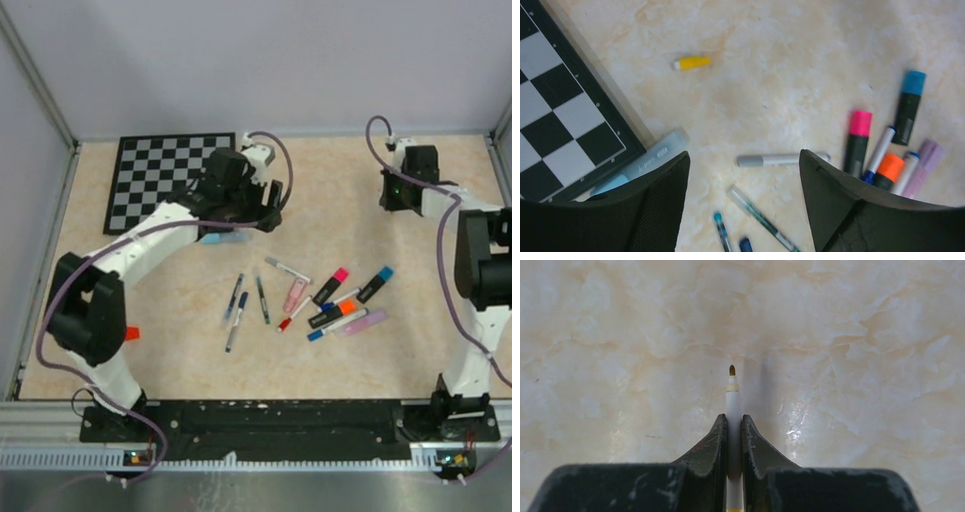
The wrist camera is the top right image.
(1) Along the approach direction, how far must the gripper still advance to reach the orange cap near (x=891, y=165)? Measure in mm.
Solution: Close to 76 mm.
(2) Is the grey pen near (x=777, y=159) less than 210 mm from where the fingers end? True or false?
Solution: true
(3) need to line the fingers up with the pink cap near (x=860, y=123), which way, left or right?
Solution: I'm going with right.
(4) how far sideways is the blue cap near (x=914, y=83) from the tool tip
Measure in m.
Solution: About 0.23 m right.
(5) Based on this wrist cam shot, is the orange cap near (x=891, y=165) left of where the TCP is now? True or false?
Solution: false
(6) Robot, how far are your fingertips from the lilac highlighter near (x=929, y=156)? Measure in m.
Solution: 0.31 m away.
